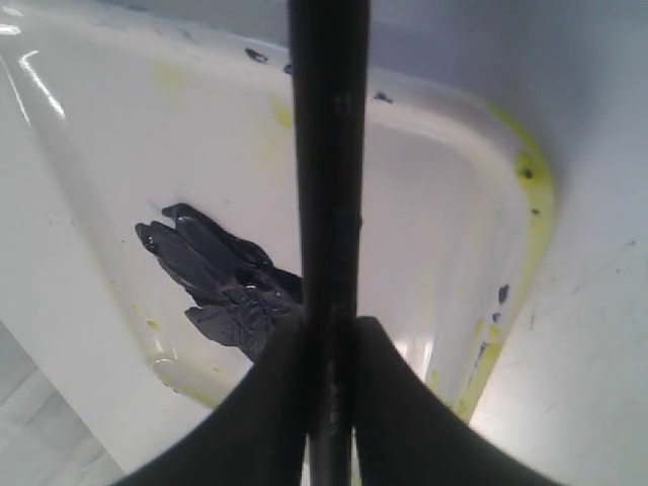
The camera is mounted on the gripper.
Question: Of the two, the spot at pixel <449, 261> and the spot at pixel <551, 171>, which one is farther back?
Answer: the spot at pixel <449, 261>

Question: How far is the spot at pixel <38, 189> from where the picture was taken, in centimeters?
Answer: approx. 27.0 centimetres

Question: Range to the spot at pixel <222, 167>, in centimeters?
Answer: approx. 17.4 centimetres

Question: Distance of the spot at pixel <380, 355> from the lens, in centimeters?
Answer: approx. 9.6 centimetres

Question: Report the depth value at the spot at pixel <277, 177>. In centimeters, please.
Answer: approx. 16.2 centimetres

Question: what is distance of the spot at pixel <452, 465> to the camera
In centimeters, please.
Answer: approx. 6.3 centimetres

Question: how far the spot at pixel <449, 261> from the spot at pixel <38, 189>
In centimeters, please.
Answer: approx. 22.7 centimetres

